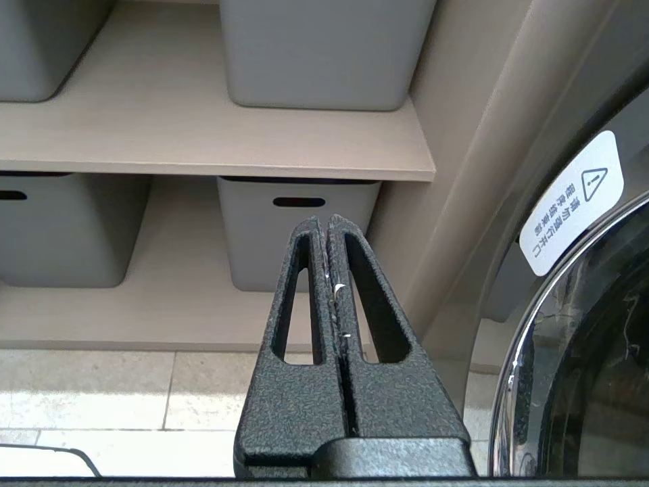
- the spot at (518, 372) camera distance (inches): 12.7
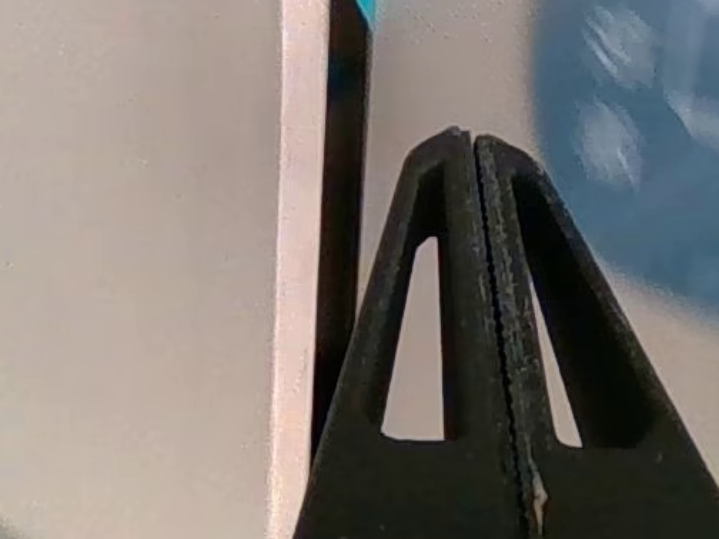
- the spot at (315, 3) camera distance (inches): 8.0
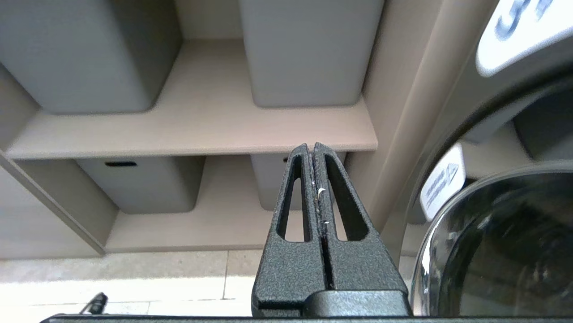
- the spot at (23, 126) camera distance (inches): 22.9
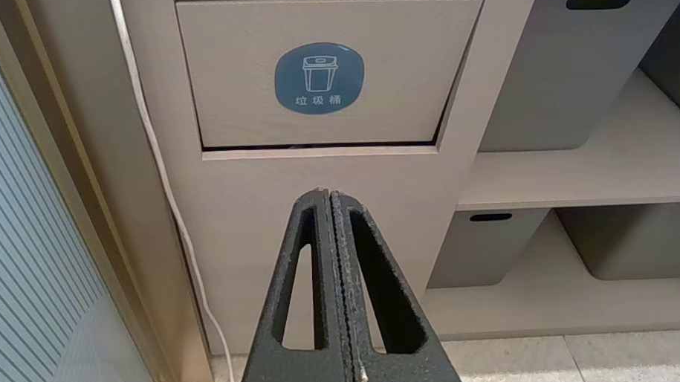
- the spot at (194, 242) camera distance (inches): 27.9
